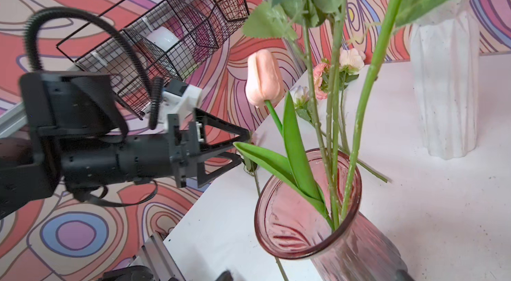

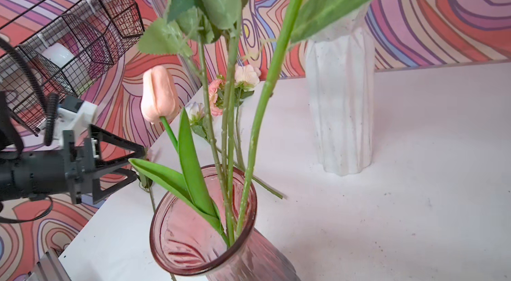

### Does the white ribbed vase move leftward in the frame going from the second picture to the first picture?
no

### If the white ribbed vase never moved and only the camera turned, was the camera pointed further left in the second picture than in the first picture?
no

